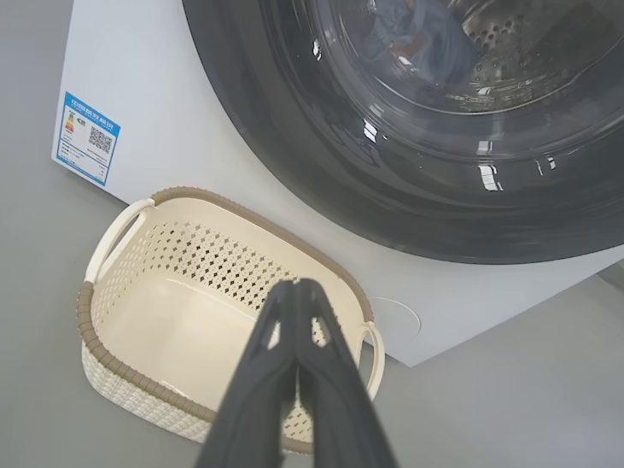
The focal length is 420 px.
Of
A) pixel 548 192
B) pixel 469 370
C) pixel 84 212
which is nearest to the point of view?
pixel 548 192

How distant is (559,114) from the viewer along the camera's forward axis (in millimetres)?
349

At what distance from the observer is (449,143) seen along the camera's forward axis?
0.380 meters

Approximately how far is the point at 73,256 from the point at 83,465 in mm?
216

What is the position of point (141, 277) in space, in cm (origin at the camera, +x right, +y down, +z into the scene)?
(-19.7, 5.1, 48.8)

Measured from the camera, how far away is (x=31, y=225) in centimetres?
45.8

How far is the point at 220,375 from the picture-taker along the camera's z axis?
48.1 cm

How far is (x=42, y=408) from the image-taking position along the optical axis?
36.8 centimetres

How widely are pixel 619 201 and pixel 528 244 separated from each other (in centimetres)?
7.6

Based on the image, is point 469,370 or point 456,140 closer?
point 456,140

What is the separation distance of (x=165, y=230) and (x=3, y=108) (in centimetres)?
28.9

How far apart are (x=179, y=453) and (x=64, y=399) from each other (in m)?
0.118

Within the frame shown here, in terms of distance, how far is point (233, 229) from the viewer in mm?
475

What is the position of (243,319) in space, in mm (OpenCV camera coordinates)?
(-85, 109, 541)

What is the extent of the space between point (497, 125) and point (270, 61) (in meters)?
0.208

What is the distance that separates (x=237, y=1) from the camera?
30.5 cm

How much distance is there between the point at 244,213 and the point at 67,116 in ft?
0.722

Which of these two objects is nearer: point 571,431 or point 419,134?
point 419,134

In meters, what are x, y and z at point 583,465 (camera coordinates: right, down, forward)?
(0.459, 0.392, 0.707)

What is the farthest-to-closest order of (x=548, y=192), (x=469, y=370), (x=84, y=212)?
1. (x=469, y=370)
2. (x=84, y=212)
3. (x=548, y=192)

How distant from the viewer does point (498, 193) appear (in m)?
0.361

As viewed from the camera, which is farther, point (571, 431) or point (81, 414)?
point (571, 431)

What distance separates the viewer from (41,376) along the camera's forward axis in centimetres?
38.3
